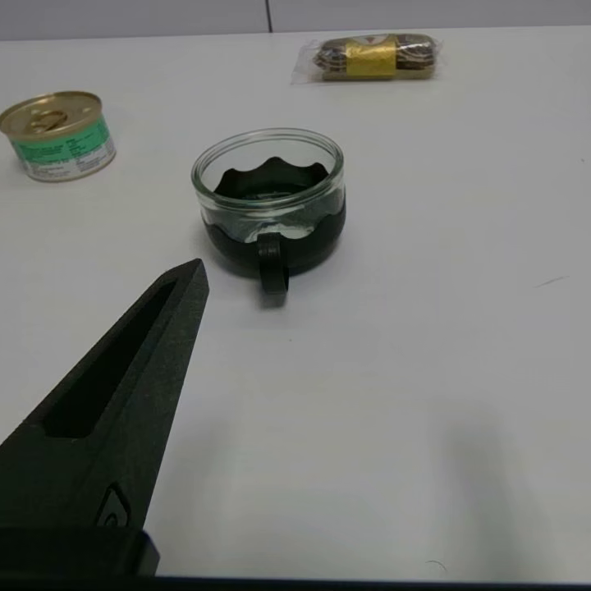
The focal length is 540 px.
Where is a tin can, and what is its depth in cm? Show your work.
Pixel: (55, 135)
Edges: (15, 150), (105, 123)
Apparent size = sqrt((105 - 15)^2 + (150 - 123)^2) = 94 px
True size ≈ 6.4 cm
Depth = focal length * true size / apparent size = 540 * 6.4 / 94 = 36.8 cm
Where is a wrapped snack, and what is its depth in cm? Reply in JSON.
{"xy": [373, 56], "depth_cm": 51.0}
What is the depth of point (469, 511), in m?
0.21
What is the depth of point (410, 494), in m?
0.22
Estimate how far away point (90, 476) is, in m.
0.08
